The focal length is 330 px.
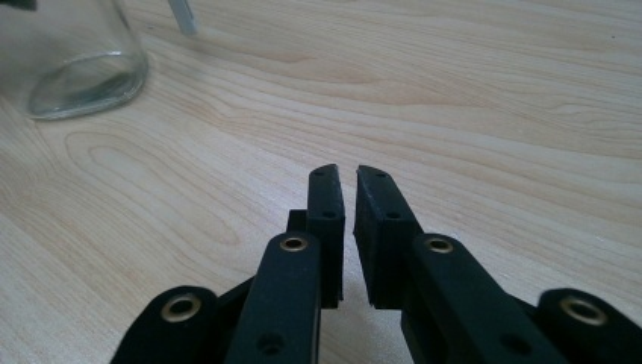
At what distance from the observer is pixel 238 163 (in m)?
0.161

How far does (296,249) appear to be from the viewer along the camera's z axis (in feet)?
0.226

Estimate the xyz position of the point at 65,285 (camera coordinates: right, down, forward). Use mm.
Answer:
(-97, 40, 124)

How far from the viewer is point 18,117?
192 mm

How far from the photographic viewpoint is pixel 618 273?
0.118 metres

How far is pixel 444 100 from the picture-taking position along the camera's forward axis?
184 mm

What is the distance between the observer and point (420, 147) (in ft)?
0.531

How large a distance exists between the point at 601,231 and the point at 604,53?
0.147 m

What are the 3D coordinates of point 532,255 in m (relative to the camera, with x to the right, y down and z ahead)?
(0.082, 0.028, 0.123)

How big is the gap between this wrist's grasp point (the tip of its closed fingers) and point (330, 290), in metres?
0.040

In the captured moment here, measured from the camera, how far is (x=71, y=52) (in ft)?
0.743

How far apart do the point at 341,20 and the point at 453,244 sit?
0.750 ft

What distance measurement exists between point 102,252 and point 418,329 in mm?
127

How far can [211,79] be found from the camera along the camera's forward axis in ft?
0.682

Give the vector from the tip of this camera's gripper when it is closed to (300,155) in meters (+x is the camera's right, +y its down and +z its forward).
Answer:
(-0.017, -0.017, 0.052)

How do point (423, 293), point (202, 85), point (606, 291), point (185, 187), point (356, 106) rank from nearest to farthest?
1. point (423, 293)
2. point (606, 291)
3. point (185, 187)
4. point (356, 106)
5. point (202, 85)

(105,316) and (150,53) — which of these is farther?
(150,53)

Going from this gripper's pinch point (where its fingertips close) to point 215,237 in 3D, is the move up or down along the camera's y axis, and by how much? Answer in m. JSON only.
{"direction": "down", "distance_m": 0.019}

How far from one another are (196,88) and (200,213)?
9.6cm

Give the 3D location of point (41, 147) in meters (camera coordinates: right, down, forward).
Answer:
(-0.149, -0.019, 0.174)

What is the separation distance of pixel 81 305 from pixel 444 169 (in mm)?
159

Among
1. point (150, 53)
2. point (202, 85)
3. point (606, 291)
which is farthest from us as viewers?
point (150, 53)

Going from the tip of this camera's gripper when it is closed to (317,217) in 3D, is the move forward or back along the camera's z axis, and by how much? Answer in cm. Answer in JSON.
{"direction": "back", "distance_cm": 3.5}

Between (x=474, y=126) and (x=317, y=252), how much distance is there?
0.138 meters

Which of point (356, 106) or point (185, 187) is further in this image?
point (356, 106)

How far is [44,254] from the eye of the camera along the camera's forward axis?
133 mm

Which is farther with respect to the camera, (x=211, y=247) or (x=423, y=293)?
(x=211, y=247)
